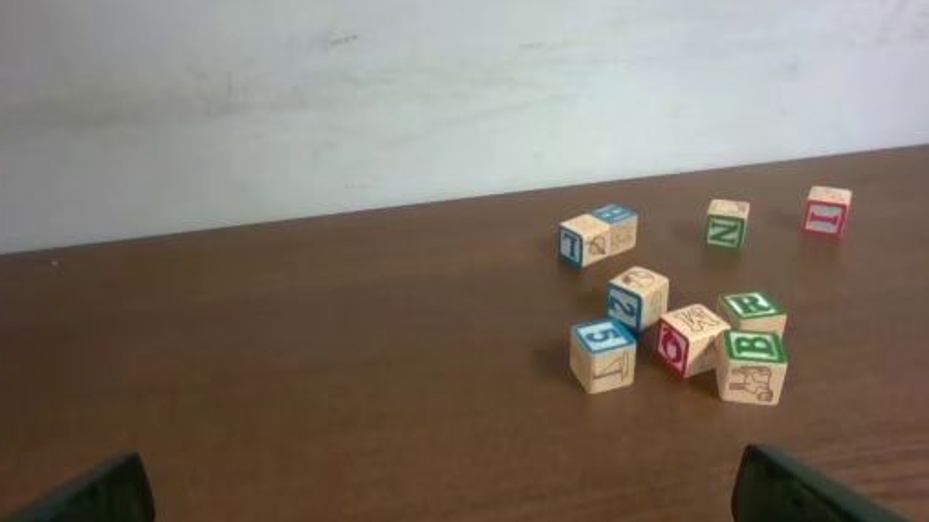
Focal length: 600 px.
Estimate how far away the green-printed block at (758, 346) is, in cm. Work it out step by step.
Real span ~ 3.2 cm
Opposite edges: (723, 345), (782, 348)
Span in the image = sqrt((782 - 723)**2 + (348 - 345)**2) = 59 px
Depth = focal length * real span / span in the image = 600 * 3.2 / 59 = 32.5 cm
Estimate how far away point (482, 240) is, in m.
0.546
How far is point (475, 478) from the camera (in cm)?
31.2
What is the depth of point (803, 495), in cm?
7.8
